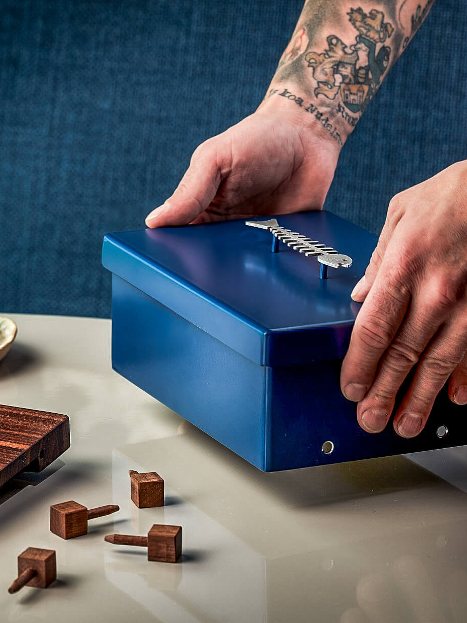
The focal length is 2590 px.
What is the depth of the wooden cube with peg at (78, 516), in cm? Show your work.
Edges: (50, 507), (119, 509)
Physical span: about 4.7 cm
Span in pixels = sqrt((119 - 50)^2 + (509 - 507)^2) = 69 px
Depth = focal length * physical span / span in pixels = 2590 * 4.7 / 69 = 176.4 cm
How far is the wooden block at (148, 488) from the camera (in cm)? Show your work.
Edges: (146, 472), (146, 507)
Physical span: about 2.5 cm
Span in pixels = 507 - 472 = 35 px
Depth = focal length * physical span / span in pixels = 2590 * 2.5 / 35 = 185.0 cm
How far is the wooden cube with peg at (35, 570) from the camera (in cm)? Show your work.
Edges: (9, 593), (55, 551)
Physical span: about 4.1 cm
Span in pixels = sqrt((55 - 9)^2 + (593 - 551)^2) = 62 px
Depth = focal length * physical span / span in pixels = 2590 * 4.1 / 62 = 171.3 cm
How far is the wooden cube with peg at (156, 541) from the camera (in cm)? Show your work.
Edges: (104, 540), (181, 540)
Physical span: about 5.2 cm
Span in pixels = 181 - 104 = 77 px
Depth = focal length * physical span / span in pixels = 2590 * 5.2 / 77 = 174.9 cm
